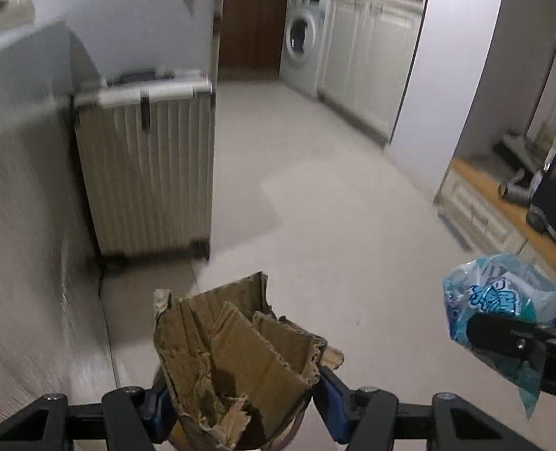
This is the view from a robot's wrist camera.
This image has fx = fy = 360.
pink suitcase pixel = Not in frame
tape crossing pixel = Not found
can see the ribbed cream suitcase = True
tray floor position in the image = No tray floor in view
